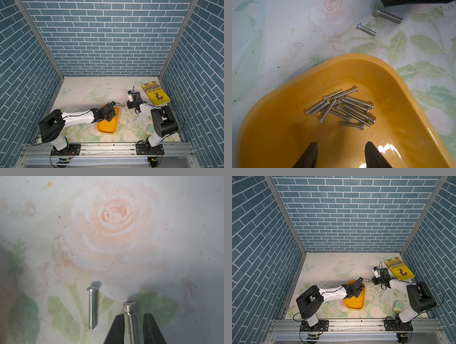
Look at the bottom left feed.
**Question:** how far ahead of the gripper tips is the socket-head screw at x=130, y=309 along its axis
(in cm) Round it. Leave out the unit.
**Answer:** 2

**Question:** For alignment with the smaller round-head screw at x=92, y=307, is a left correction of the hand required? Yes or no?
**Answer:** yes

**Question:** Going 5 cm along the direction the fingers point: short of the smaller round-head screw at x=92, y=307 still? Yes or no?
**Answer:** no

